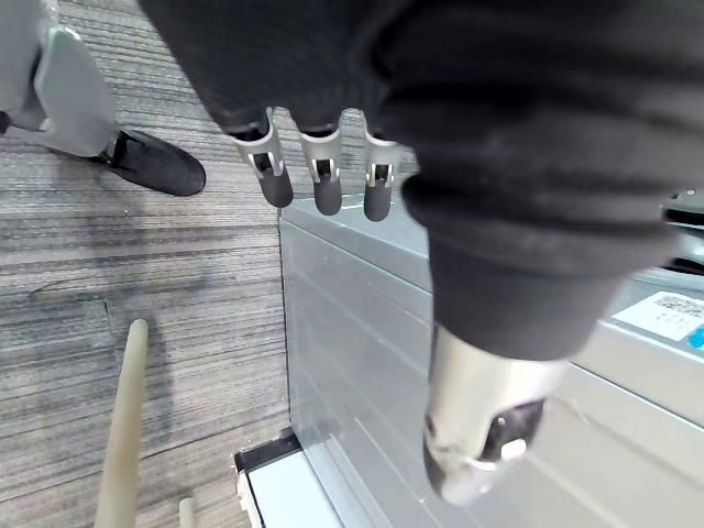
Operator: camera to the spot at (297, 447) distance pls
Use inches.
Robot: Approx. 28.1 inches.
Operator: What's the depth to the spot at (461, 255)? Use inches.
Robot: Approx. 2.3 inches.
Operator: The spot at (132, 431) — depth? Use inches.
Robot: Approx. 12.7 inches.
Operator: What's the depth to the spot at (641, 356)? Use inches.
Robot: Approx. 5.0 inches.
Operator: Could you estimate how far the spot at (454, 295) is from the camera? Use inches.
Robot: Approx. 2.5 inches.
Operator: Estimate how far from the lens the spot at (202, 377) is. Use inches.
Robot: Approx. 23.5 inches.
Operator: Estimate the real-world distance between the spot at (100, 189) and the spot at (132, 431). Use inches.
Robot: Approx. 13.2 inches.
